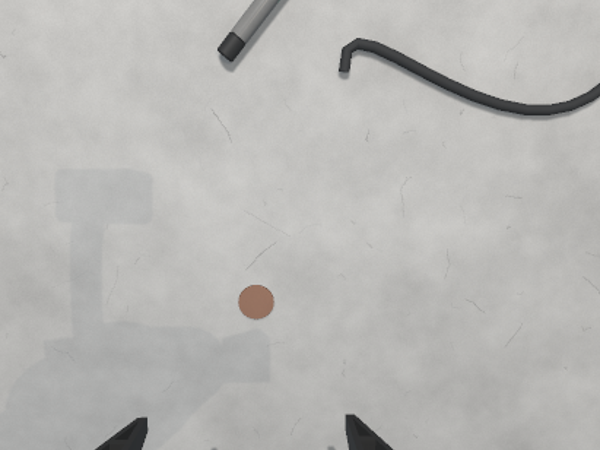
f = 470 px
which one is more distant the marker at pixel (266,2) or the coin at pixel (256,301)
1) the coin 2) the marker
1

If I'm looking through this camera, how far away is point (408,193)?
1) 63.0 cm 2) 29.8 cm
2

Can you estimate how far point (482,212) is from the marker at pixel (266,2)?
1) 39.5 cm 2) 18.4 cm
2

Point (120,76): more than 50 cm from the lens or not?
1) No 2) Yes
1

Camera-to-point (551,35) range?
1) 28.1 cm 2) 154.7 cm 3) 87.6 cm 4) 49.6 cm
1

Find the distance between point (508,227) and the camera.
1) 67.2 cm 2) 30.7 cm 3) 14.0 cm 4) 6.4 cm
2

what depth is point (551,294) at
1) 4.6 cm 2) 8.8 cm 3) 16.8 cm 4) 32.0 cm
4

